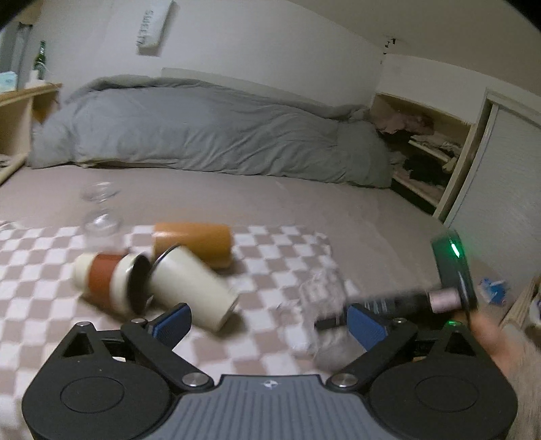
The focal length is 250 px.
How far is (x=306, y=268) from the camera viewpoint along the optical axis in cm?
47.8

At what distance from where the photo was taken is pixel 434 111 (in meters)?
1.14

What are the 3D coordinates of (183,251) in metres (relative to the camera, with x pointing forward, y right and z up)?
(0.313, -0.113, -0.006)

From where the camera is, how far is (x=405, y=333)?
8.4cm

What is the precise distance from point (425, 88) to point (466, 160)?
1.787 ft

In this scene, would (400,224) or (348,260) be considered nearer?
(348,260)

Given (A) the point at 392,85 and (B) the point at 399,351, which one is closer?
(B) the point at 399,351

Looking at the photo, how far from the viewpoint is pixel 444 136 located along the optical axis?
1.30 m

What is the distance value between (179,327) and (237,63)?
1.42 meters

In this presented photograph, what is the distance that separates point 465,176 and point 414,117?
635mm

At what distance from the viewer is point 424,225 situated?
3.609 ft

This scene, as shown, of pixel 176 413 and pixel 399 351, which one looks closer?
pixel 176 413

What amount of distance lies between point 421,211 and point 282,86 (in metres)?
1.10

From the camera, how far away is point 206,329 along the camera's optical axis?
0.31 meters

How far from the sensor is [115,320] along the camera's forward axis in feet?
0.90

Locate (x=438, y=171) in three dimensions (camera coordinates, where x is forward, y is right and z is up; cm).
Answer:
(134.2, 109.4, 49.3)

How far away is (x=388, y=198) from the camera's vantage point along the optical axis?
4.272 ft
